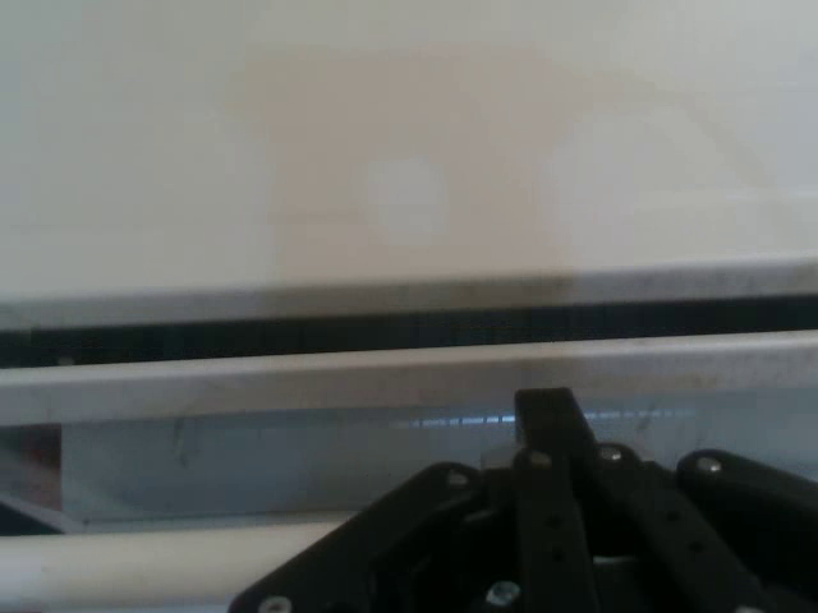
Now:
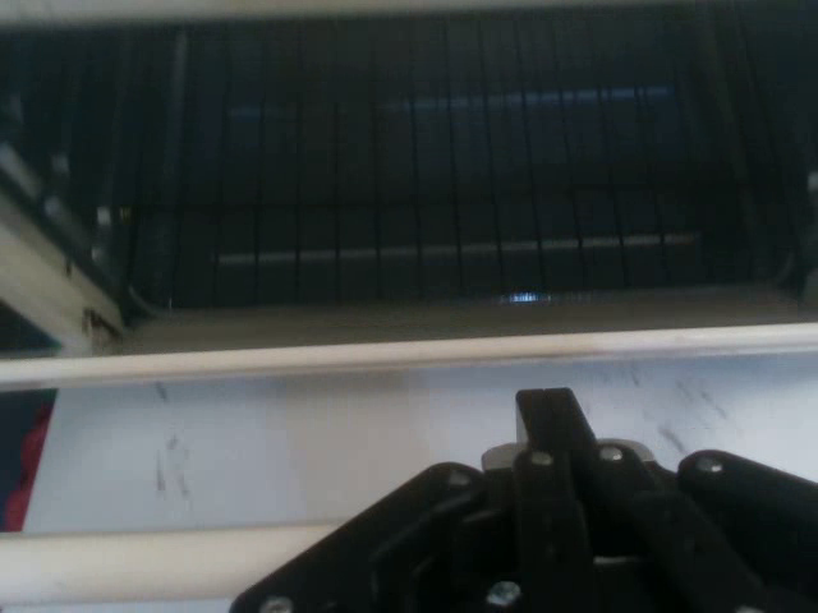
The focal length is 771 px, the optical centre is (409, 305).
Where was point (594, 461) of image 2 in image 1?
on the gripper
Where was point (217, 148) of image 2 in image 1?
hidden
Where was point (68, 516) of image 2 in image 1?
out of view
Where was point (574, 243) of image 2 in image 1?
hidden
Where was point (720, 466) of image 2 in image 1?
on the gripper
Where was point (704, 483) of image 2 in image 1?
on the gripper
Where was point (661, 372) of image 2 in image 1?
hidden
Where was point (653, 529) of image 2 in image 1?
on the gripper
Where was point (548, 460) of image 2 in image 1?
on the gripper
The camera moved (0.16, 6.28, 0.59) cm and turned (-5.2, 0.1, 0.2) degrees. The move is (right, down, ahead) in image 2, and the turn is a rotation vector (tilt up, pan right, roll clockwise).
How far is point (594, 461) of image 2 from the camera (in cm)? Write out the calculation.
Match in image 1: it moves with the camera, so can't triangulate
Depth ~ 13.6 cm
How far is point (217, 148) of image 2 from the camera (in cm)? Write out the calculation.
Match in image 1: hidden, so can't triangulate
Depth ~ 49.9 cm
